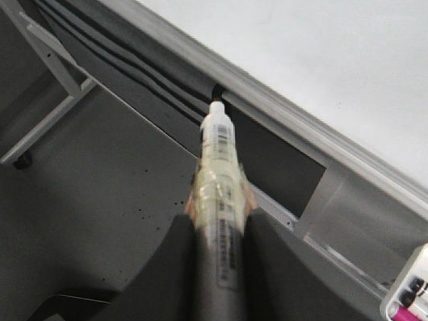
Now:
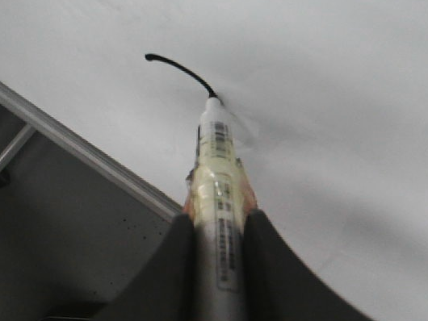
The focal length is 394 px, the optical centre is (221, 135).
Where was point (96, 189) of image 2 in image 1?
[114, 177]
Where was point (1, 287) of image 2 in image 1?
[9, 264]
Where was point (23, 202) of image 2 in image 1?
[41, 183]
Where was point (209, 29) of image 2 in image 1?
out of view
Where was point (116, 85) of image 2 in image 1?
out of view
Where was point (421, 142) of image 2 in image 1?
out of view
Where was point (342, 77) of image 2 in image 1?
out of view
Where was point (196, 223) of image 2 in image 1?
on the gripper
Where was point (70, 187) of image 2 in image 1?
[90, 174]
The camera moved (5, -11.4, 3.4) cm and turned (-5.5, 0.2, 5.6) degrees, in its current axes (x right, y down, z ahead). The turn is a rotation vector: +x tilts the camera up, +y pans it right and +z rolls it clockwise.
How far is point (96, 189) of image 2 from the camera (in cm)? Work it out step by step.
Match in image 1: (114, 177)
Lens distortion: small
Corrected for the turn = (114, 177) rotated by (5.5, -0.2, -5.6) degrees = (116, 149)
Shift in y = 149 - 189 = -40 px
Pixels from centre = 149 - 135 = 14 px
Depth = (focal length * move down - pixels from centre * move ahead) / shift = (394 * (-11.4) - 14 * 3.4) / (-40) = (-4491.6 - 47.6) / (-40) = -4539.2 / (-40) = 113.5 cm
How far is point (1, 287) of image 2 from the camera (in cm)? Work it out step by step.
Match in image 1: (9, 264)
Lens distortion: small
Corrected for the turn = (9, 264) rotated by (5.5, -0.2, -5.6) degrees = (25, 243)
Shift in y = 243 - 287 = -44 px
Pixels from centre = 243 - 135 = 108 px
Depth = (focal length * move down - pixels from centre * move ahead) / shift = (394 * (-11.4) - 108 * 3.4) / (-44) = (-4491.6 - 367.2) / (-44) = -4858.8 / (-44) = 110.4 cm
